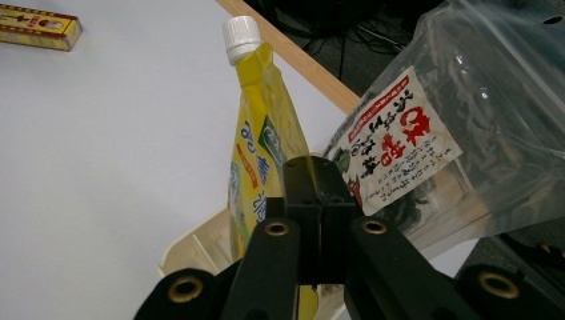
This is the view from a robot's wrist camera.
<question>Which one is less deep in the scene, pixel column 151, row 158 or pixel column 555, row 112?</question>
<answer>pixel column 555, row 112</answer>
<question>Find the distance between pixel column 497, row 94 and the camera. I need it in inches.</question>
<answer>about 6.4 in</answer>
<question>i need the depth for pixel column 549, row 106
I need it in inches.</question>
<answer>about 5.7 in</answer>
<question>What's the depth to pixel column 44, row 232, in inches?</question>
<answer>about 12.0 in</answer>
<question>Length of the straight line joining pixel column 60, row 231 and pixel column 497, row 94, in inches?</question>
<answer>about 15.9 in</answer>
<question>Estimate the camera's range to pixel column 383, row 170. I need it in inches.</question>
<answer>about 9.0 in</answer>
<question>How far away does pixel column 60, row 231 sit from the point where this was shot, in inches?</question>
<answer>about 12.1 in</answer>
<question>dist pixel column 383, row 170 to pixel column 44, row 232, in inches?</question>
<answer>about 13.7 in</answer>
